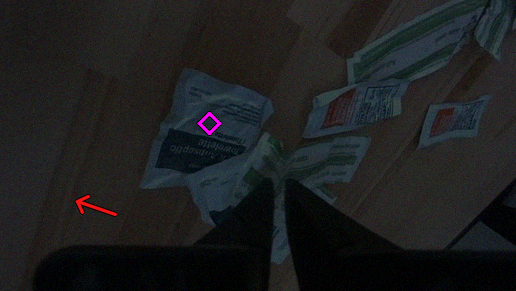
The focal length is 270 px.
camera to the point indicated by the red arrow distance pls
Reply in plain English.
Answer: The camera sees the point indicated by the red arrow at a depth of 108 mm.
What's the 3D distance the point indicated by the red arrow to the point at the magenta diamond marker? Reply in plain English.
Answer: The point indicated by the red arrow and the point at the magenta diamond marker sit about 62 mm from each other.
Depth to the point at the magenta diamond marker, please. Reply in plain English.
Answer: The point at the magenta diamond marker is at a depth of 109 mm.
